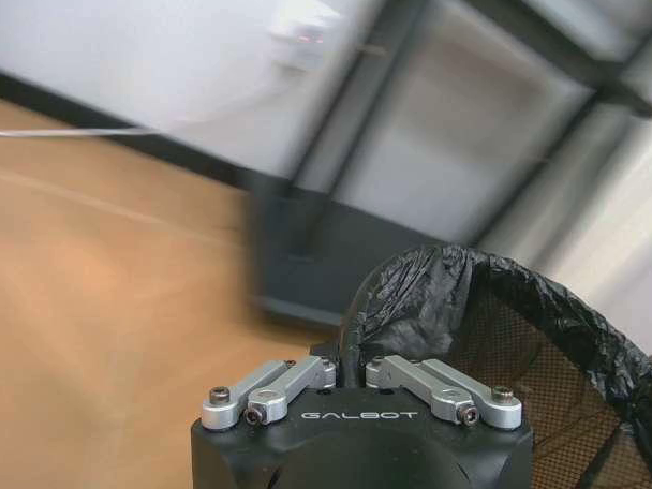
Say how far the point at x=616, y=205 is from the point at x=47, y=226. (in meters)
It comes to 1.199 meters.
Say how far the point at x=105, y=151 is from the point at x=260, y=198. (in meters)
It comes to 0.338 meters.
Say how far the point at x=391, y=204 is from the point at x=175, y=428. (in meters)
It comes to 0.775 meters.
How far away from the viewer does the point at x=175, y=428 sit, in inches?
Somewhere near 19.4 inches.
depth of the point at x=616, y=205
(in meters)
The point at x=616, y=205 sits about 1.026 meters away.
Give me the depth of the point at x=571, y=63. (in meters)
The point at x=571, y=63 sits about 0.760 meters away.
